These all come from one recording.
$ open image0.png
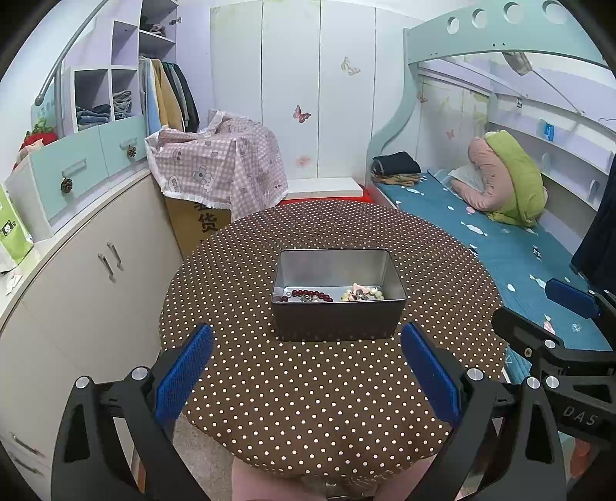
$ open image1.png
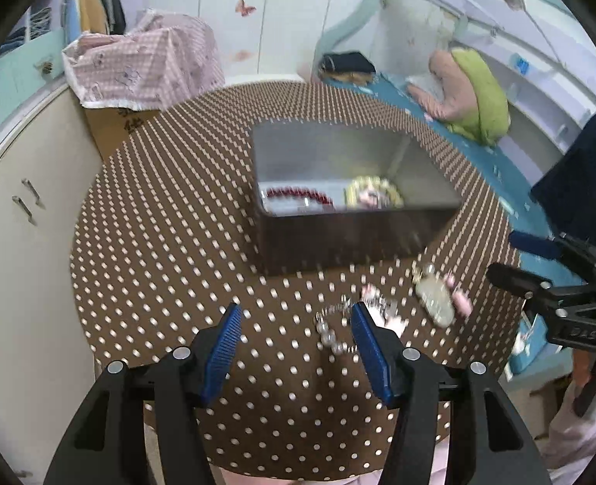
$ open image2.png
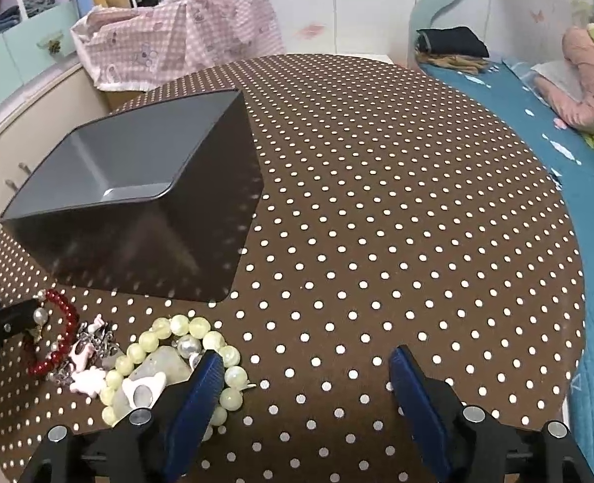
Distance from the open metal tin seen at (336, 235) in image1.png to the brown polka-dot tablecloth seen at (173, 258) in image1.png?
about 5.0 inches
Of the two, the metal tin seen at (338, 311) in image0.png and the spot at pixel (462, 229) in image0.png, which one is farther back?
the spot at pixel (462, 229) in image0.png
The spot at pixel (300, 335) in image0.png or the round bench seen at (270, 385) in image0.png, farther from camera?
the spot at pixel (300, 335) in image0.png
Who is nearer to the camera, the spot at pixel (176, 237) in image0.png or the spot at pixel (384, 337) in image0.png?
the spot at pixel (384, 337) in image0.png
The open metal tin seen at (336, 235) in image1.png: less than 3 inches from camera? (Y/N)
N
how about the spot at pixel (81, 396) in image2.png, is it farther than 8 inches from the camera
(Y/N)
N
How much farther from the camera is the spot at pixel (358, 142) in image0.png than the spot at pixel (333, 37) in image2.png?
10.6 inches
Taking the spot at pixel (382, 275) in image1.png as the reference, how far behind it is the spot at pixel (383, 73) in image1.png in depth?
about 50.9 inches
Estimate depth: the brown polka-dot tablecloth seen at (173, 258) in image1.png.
about 6.9 inches
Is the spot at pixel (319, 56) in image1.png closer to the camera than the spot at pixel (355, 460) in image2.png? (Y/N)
N
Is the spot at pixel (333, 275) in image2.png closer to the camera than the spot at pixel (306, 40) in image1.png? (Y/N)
Y
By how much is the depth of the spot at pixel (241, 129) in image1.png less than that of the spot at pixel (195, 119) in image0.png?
38.5 inches
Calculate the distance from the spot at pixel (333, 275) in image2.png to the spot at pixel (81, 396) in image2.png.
about 6.0 inches
